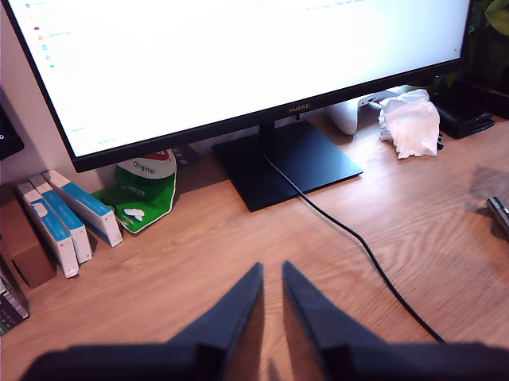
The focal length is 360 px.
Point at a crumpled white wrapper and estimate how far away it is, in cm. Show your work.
Pixel: (411, 123)
Edges: (406, 92), (411, 155)
Size in the image = √((411 - 406)² + (155 - 92)²) = 63 px
Real size ≈ 10.7 cm
Depth = focal length × real size / size in the image = 360 × 10.7 / 63 = 61.1 cm
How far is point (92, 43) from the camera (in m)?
0.355
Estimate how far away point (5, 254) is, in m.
0.425
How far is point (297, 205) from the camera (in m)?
0.499
